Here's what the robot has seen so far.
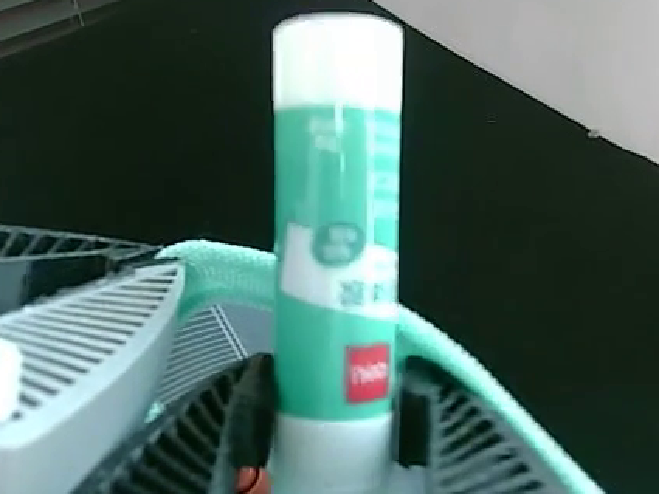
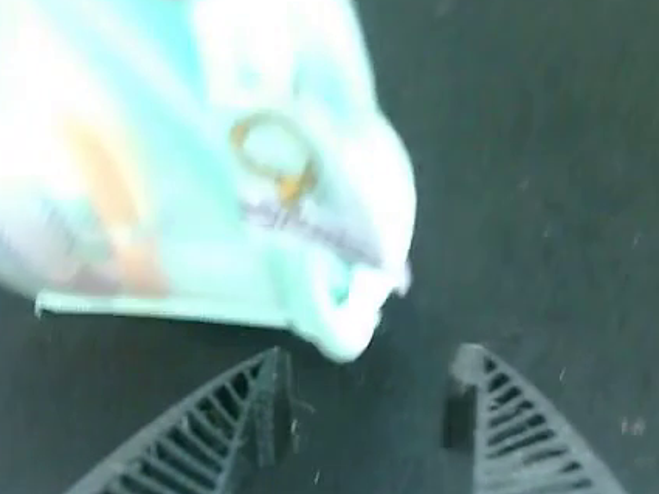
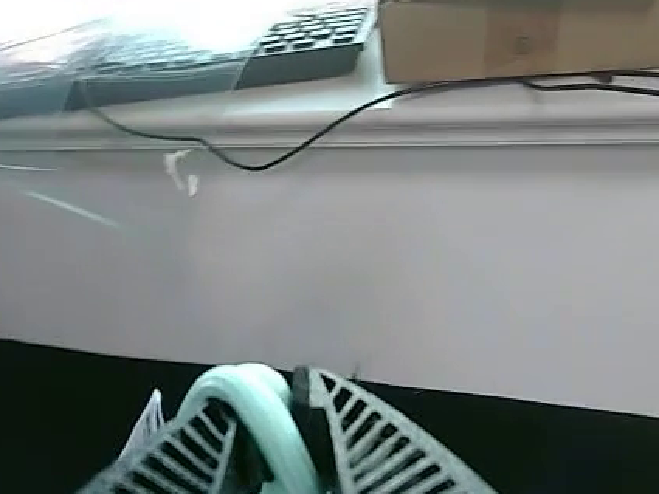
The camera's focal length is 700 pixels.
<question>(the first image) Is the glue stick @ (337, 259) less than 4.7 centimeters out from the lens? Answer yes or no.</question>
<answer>No.</answer>
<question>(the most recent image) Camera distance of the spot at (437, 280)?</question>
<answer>It's about 53.2 centimeters away.</answer>
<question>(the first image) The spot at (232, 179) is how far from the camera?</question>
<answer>It's 49.3 centimeters away.</answer>
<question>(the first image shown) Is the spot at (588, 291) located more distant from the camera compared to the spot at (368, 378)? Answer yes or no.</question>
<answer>Yes.</answer>
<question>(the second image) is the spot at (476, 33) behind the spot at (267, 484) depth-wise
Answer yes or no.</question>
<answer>Yes.</answer>
